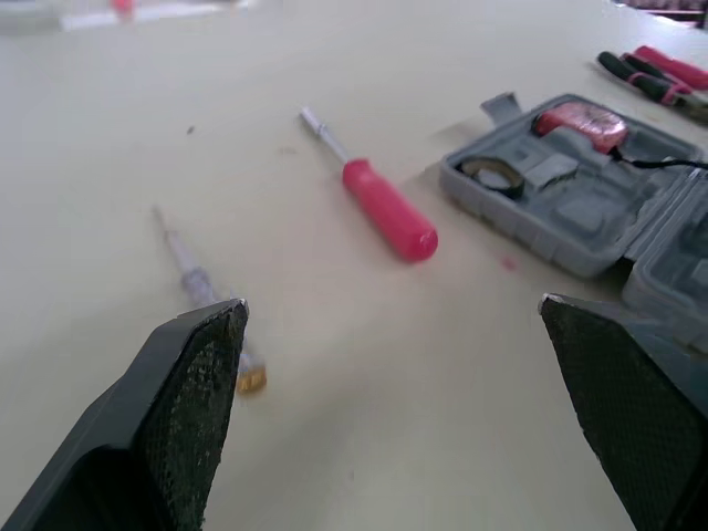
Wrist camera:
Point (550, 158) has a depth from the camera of 29.7 centimeters.
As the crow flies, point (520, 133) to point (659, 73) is 25.4 centimeters.
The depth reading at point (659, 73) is 45.0 centimeters.
